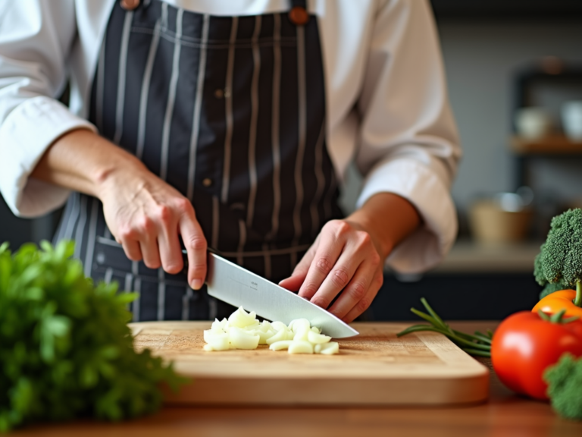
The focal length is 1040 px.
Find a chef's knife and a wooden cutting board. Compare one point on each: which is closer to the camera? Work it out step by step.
Chef's knife: pixel (267, 297), depth ≈ 120.5 cm
Wooden cutting board: pixel (320, 376), depth ≈ 98.5 cm
Depths: 98.5 < 120.5
Closer to the camera: wooden cutting board
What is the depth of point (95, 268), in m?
1.37
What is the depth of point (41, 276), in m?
0.88
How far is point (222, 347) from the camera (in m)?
1.09
